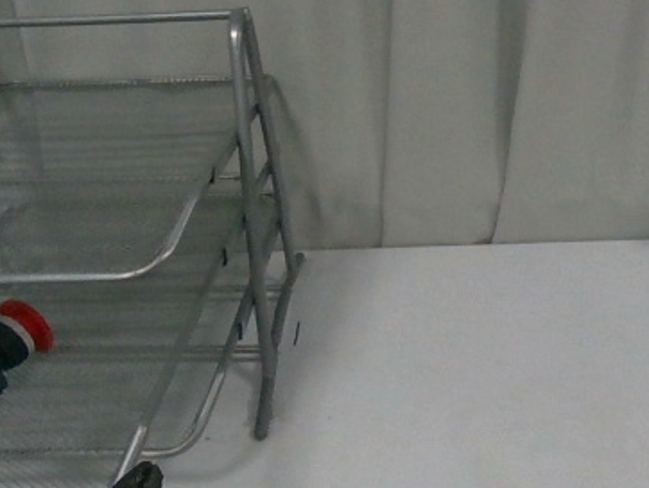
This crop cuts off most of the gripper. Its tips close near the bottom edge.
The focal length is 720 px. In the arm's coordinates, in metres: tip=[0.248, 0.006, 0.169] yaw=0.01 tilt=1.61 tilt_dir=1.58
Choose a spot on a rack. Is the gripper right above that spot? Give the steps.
Rack: at (264, 332)
Going straight down, the gripper lands: below the picture
Offset right in the picture ≈ -0.093 m
Offset up in the picture ≈ 0.386 m
Picture right, in the arm's axes = (cos(yaw), sin(yaw)) = (cos(0.01), sin(0.01)) = (1.000, 0.010)
Picture up, in the arm's axes = (-sin(yaw), cos(yaw)) = (-0.010, 1.000)
Move = offset right * picture right + offset up * picture up = -0.093 * (1.000, 0.010) + 0.386 * (-0.010, 1.000) = (-0.097, 0.385) m
Goal = tip + move = (0.248, 0.006) + (-0.097, 0.385) = (0.151, 0.391) m
Distance to move = sqrt((-0.097)^2 + 0.385^2) = 0.397 m
Lined up (within 0.02 m)? 0.397 >= 0.02, so no
